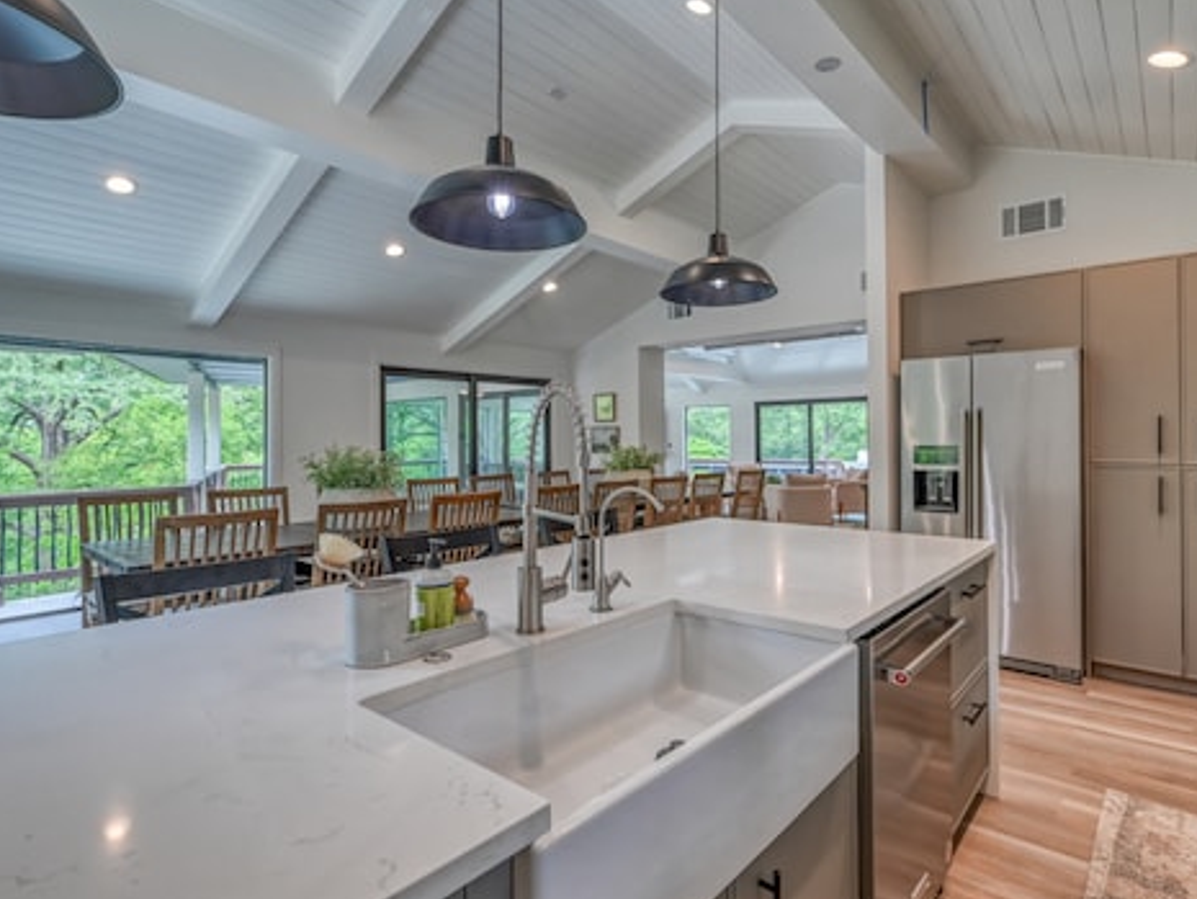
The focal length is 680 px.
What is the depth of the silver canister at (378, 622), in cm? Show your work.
Endpoints: (378, 577), (378, 668)
Physical span ≈ 15.4 cm
Apparent span = 668 - 577 = 91 px
Depth = focal length * physical span / apparent span = 680 * 15.4 / 91 = 115.1 cm
